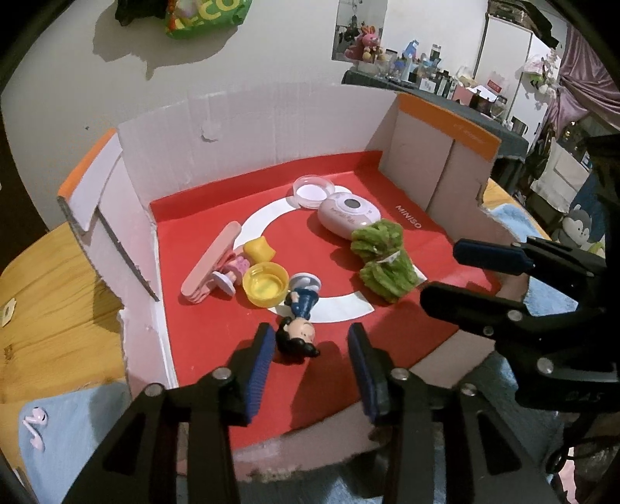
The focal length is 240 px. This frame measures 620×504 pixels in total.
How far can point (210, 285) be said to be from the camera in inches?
6.09

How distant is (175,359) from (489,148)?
0.926ft

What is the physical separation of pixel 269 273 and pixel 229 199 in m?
0.102

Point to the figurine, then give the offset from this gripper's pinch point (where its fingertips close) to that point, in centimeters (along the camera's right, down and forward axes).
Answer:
(298, 323), offset (-0.6, -0.6, -0.7)

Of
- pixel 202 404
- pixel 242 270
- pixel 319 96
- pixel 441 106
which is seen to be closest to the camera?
pixel 202 404

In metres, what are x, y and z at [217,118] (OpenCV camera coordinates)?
(-0.076, -0.123, 0.155)

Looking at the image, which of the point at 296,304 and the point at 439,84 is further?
the point at 439,84

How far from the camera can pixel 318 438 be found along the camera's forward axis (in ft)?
0.304

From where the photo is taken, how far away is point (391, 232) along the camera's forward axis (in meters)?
0.164

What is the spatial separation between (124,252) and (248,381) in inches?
4.35

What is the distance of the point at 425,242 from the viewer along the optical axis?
0.654 ft

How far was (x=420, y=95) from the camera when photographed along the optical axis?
678 millimetres

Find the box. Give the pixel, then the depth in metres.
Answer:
(248, 127), 0.174 metres

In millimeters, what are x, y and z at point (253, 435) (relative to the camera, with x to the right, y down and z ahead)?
(-30, 89, 102)

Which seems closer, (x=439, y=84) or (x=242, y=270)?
(x=242, y=270)

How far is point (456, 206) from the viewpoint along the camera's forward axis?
197mm

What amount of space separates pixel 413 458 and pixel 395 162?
0.930ft

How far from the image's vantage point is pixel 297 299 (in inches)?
5.46

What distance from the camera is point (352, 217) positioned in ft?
0.594
